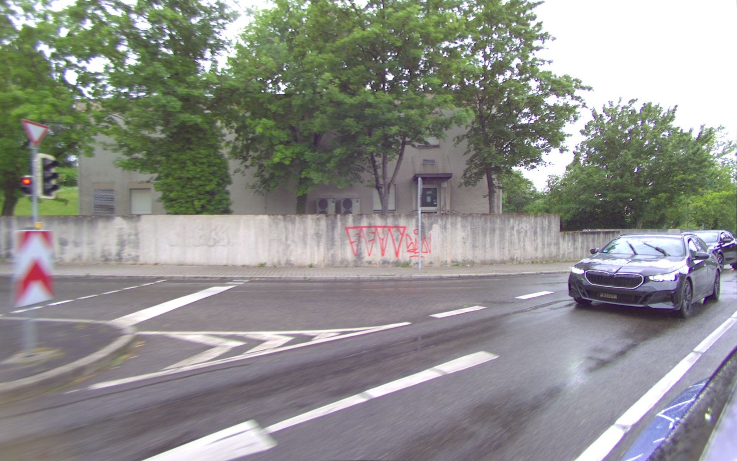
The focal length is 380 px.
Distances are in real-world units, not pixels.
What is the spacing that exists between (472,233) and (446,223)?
1278 mm

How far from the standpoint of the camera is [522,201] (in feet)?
148

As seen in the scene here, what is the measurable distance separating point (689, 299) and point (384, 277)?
7447 millimetres

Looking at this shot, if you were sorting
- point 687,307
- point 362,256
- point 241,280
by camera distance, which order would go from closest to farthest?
point 687,307 → point 241,280 → point 362,256

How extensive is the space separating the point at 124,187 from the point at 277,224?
573 inches

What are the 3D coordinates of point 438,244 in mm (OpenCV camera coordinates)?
(2932, 704, 14992)

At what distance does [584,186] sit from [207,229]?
3174 centimetres

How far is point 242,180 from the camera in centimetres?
2262

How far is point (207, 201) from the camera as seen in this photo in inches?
607

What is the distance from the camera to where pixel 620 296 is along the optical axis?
709cm

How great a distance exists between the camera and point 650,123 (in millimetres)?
30824

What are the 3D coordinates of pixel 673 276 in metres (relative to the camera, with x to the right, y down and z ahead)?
(5.49, 0.85, 6.75)

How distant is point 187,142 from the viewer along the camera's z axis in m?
14.5

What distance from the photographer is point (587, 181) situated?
33233mm

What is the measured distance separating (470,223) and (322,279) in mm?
7038

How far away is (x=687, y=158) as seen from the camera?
31391mm

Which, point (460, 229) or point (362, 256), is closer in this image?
point (362, 256)

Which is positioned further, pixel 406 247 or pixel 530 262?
pixel 530 262

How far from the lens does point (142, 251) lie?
13.7 metres

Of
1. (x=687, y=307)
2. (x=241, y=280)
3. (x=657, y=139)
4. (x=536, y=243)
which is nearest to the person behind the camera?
(x=687, y=307)

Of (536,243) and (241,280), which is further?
(536,243)

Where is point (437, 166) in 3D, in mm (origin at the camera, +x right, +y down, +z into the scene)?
(4288, -3361, 22146)

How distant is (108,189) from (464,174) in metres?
21.0
